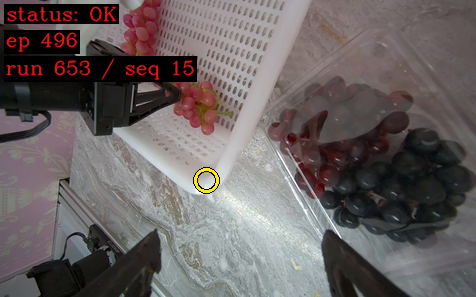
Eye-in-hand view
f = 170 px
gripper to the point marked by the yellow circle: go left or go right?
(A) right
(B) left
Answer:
B
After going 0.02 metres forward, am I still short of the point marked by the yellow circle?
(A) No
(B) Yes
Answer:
B
